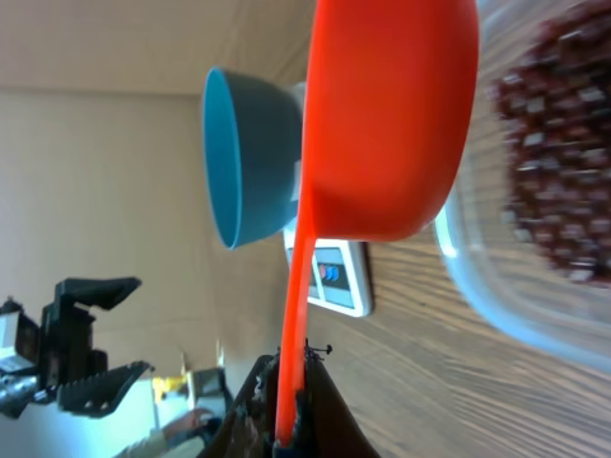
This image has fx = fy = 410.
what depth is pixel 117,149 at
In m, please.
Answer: 1.033
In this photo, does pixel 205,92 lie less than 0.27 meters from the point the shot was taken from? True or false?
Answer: False
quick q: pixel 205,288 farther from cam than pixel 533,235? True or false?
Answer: True
